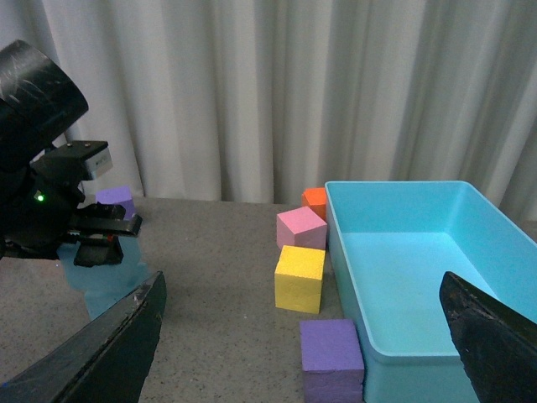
Q1. Could you estimate how far the block seen at <299, 269> is from the camera, in mm?
A1. About 427 millimeters from the camera.

Q2. Could you tell me the width of the block seen at <299, 269>, in mm?
A2. Best guess: 60 millimeters.

Q3. Along the viewing direction, how far away is the turquoise bin seen at <399, 234>, in mm?
A3. Looks like 598 millimeters.

